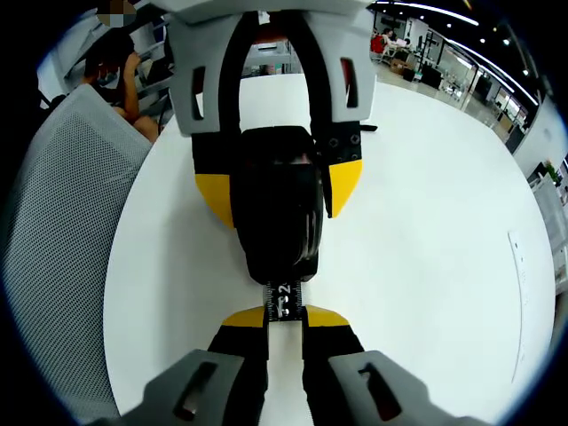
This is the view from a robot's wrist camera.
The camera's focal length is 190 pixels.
**Distance of the case @ (280, 213) from the lens? Roughly is fine.**
0.08 m

**The blade @ (284, 296) — depth? Roughly is fine.**
0.12 m

**At what distance from the camera does pixel (278, 79) appear? Roughly is fine.**
0.32 m

